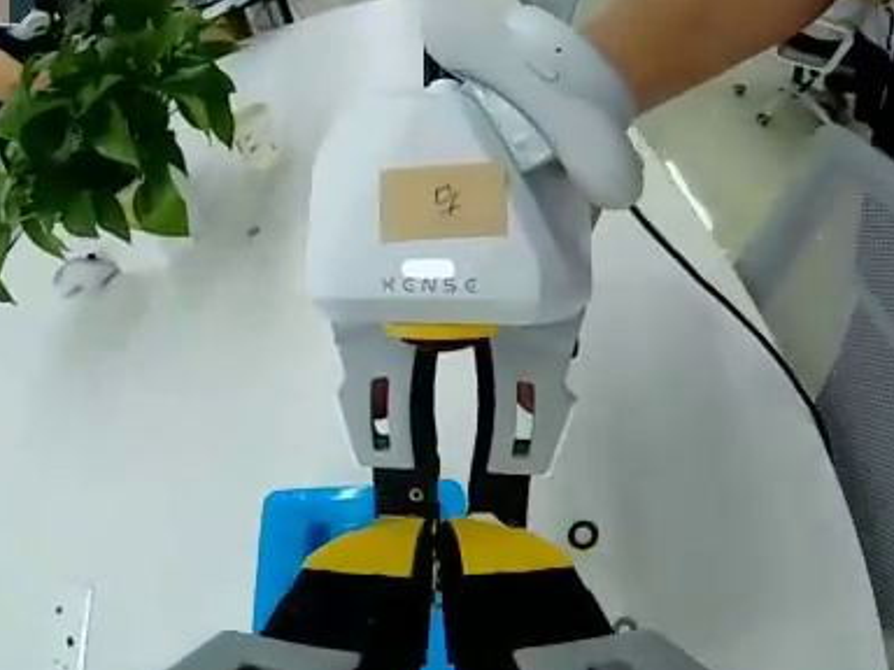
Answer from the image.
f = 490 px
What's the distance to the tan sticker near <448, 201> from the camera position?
3.8 inches

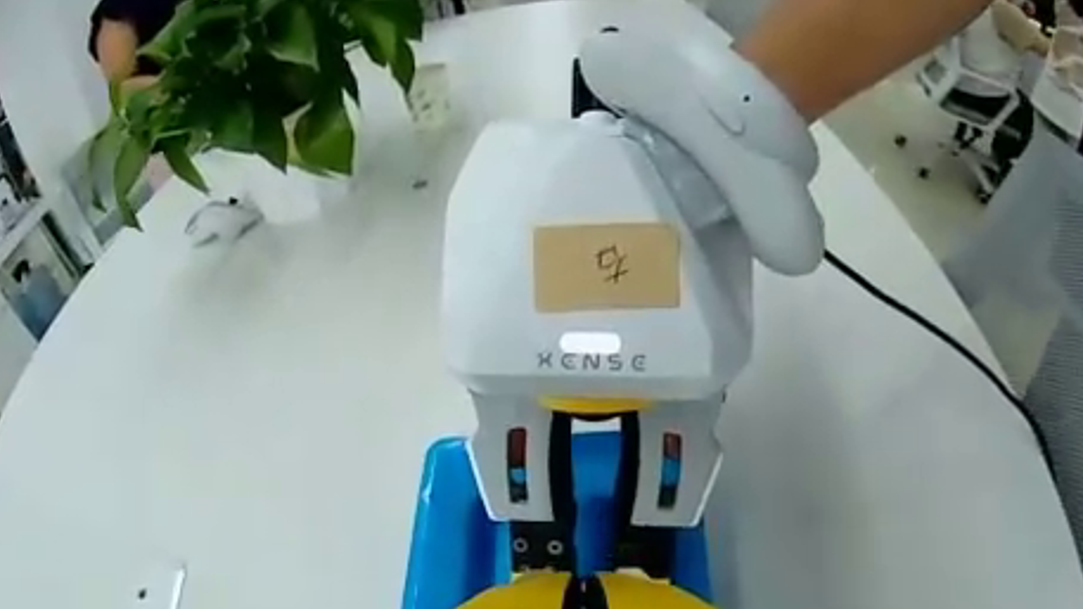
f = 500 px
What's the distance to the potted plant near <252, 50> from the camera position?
10.8 inches

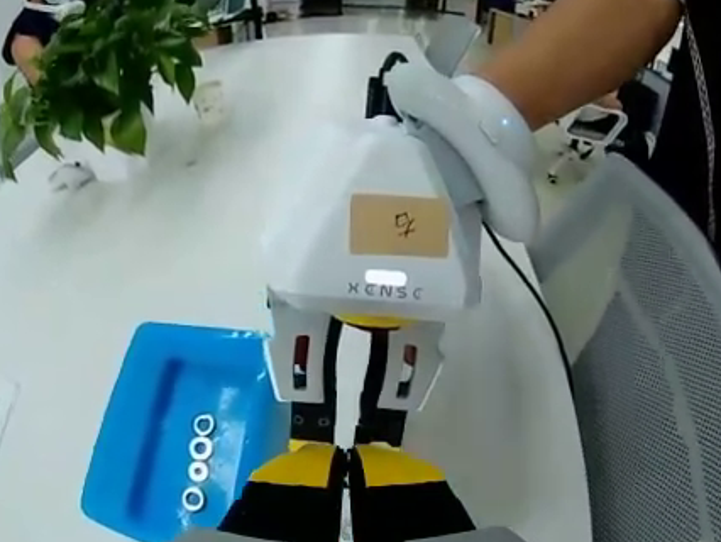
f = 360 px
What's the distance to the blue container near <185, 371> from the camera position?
11.3 inches

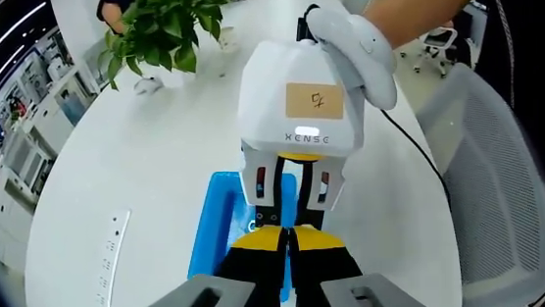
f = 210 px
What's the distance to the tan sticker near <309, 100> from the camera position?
3.6 inches

